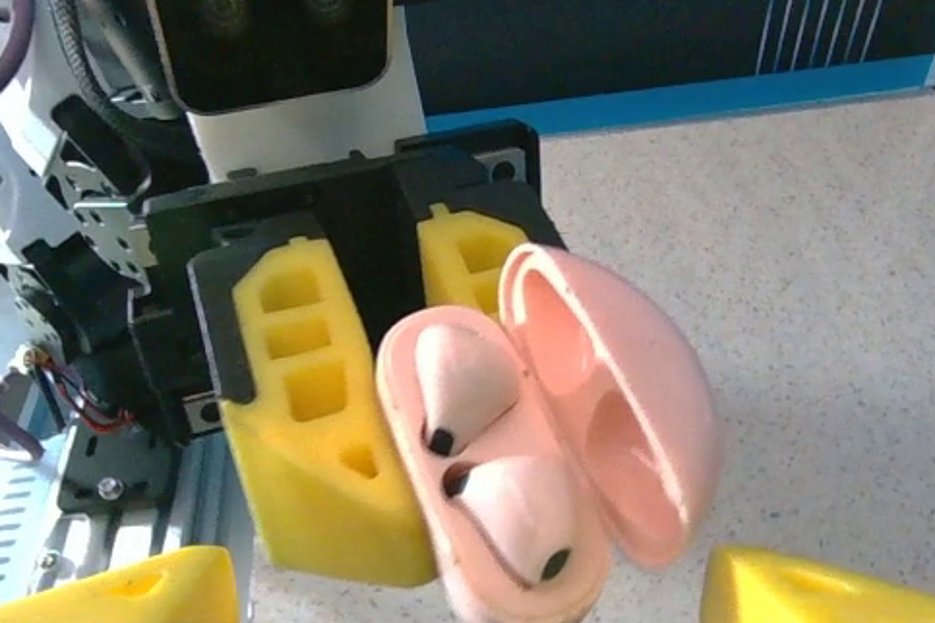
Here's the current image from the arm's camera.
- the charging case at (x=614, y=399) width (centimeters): 4.2
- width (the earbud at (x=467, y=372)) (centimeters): 1.4
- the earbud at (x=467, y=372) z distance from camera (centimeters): 10.6
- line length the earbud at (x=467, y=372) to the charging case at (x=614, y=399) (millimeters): 20
